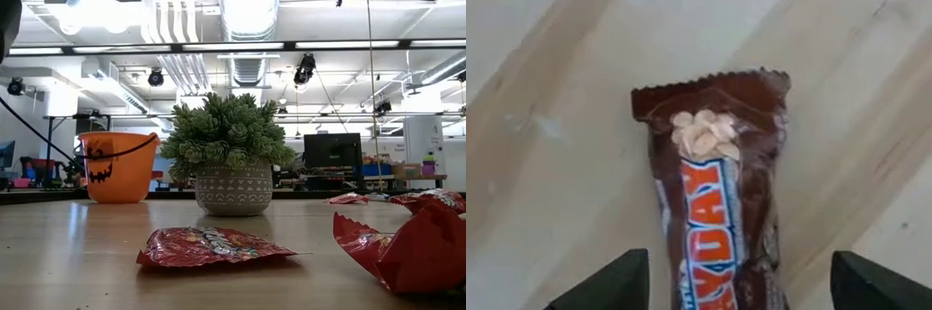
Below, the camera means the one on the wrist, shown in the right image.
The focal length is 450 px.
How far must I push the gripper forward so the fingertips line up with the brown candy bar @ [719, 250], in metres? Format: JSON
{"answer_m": 0.01}
